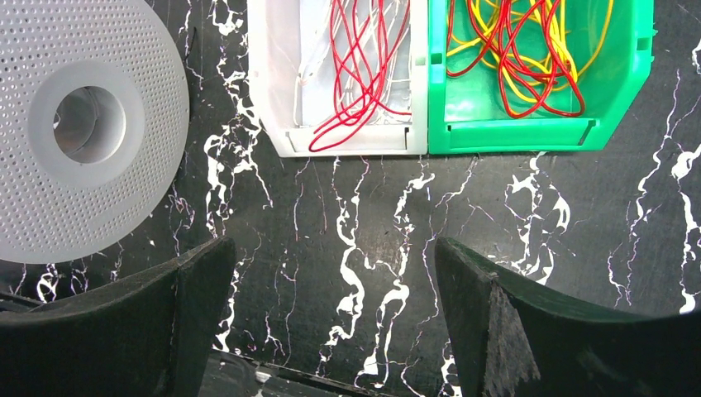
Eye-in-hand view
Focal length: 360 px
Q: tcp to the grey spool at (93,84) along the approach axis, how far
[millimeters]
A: 145 mm.
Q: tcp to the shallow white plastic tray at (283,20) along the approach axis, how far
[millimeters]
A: 201 mm.
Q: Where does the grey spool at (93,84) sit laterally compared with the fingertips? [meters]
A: 0.173 m to the left.
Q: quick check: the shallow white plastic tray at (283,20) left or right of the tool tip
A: Left.
